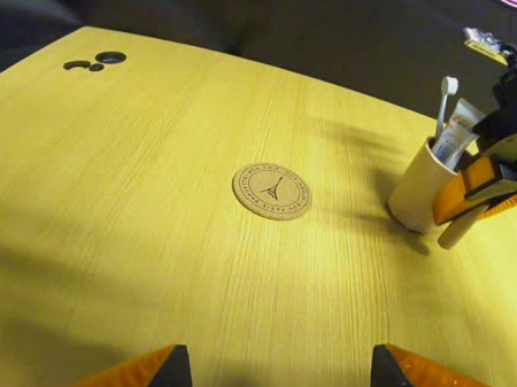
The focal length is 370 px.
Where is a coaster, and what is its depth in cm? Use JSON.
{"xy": [271, 191], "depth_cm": 38.8}
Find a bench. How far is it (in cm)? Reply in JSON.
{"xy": [68, 227], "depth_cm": 27.1}
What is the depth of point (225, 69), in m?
0.581
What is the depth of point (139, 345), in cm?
22.0
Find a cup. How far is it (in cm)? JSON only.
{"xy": [414, 188], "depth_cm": 38.9}
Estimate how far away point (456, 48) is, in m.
0.562
